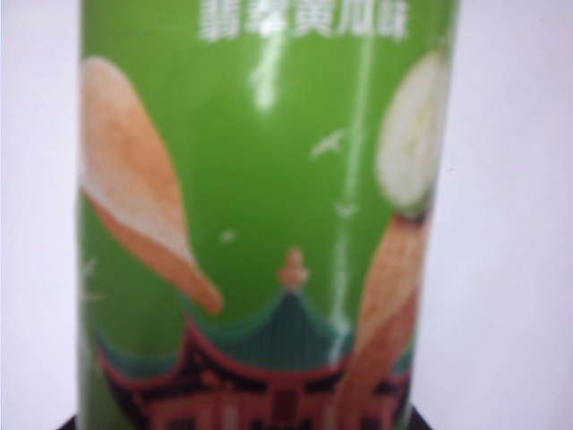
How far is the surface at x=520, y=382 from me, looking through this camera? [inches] Looks like 7.9 in.
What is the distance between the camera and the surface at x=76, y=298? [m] Its depth is about 0.205 m.
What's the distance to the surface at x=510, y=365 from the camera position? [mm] I'd say 201 mm.
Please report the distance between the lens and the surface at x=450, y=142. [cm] 20.6 cm or so.
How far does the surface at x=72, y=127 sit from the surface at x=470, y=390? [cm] Close to 24.0 cm.
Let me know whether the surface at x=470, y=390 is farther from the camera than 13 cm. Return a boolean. true
